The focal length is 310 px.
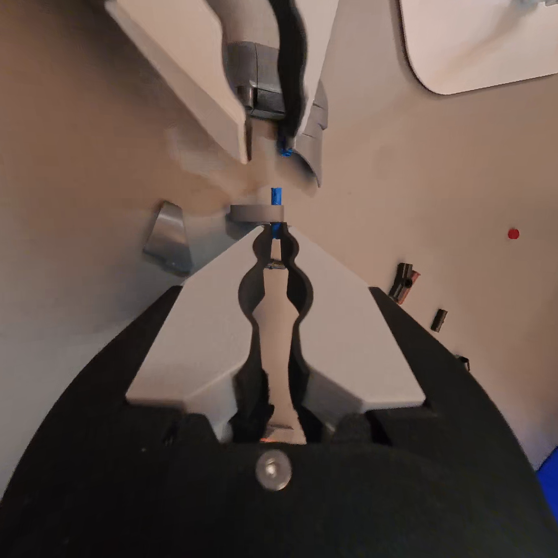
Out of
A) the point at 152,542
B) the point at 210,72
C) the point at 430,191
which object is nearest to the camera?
the point at 152,542

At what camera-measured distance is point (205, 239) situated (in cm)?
15.0

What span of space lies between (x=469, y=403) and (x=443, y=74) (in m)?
0.20

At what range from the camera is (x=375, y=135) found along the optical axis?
0.573 feet

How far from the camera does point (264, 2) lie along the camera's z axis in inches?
5.43

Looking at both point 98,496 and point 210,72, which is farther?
point 210,72

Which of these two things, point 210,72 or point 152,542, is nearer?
point 152,542

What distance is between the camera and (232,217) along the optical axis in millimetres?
142

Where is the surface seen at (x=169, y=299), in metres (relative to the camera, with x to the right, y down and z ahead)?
(-0.032, 0.005, 0.090)

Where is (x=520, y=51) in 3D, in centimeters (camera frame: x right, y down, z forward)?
(16.5, -15.7, 20.1)

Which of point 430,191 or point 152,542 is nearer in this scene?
point 152,542

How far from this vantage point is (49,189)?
0.12m

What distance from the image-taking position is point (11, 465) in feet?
0.45

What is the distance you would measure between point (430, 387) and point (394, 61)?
185 mm

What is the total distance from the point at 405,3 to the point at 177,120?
5.77 inches

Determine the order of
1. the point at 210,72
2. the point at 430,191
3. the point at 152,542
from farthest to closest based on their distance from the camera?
the point at 430,191, the point at 210,72, the point at 152,542

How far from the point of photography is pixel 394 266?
197 millimetres

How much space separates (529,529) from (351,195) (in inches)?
6.04

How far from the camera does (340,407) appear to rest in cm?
7.0

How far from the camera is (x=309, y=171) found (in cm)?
16.3

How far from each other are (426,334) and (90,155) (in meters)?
0.14

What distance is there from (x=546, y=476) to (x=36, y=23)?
0.47m

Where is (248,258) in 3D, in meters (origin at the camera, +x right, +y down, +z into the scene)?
(-0.011, -0.008, 0.106)
